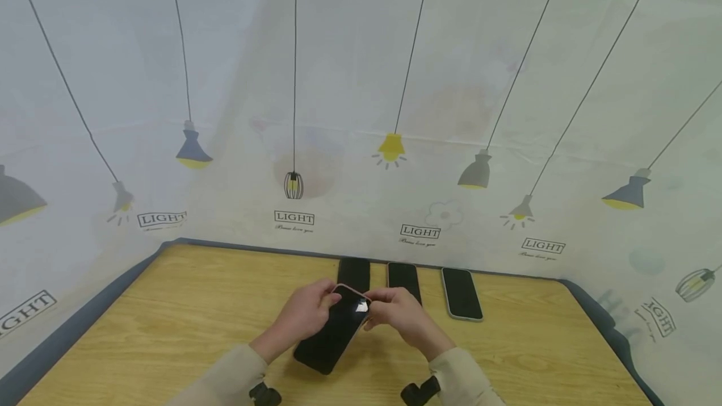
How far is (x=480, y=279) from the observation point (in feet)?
2.252

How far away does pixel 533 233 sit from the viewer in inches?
25.85

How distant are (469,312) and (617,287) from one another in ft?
1.100

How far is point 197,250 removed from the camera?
2.326 ft

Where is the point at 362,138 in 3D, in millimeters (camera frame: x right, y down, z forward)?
(4, -138, 550)

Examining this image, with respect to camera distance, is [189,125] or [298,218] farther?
[298,218]

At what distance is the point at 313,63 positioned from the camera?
19.01 inches

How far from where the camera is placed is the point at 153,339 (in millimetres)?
499

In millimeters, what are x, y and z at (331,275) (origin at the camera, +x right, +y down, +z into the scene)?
(-67, 187, 657)

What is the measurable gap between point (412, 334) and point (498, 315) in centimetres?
30.6

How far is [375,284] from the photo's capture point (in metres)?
0.662

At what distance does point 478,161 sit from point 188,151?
1.870ft

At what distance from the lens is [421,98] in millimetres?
507

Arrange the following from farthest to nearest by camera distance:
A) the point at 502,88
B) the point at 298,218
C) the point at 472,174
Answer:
the point at 298,218, the point at 472,174, the point at 502,88

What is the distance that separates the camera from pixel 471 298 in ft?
2.079

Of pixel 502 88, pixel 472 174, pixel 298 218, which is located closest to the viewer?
pixel 502 88

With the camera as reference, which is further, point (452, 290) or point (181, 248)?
point (181, 248)

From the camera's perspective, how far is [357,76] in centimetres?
49.1

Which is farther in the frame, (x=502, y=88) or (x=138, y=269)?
(x=138, y=269)

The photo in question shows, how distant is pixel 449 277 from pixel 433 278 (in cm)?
4.1

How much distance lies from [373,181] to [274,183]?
0.687 ft

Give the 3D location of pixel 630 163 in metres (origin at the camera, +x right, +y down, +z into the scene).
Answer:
(0.504, -0.083, 0.533)

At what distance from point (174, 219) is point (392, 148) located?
501 millimetres
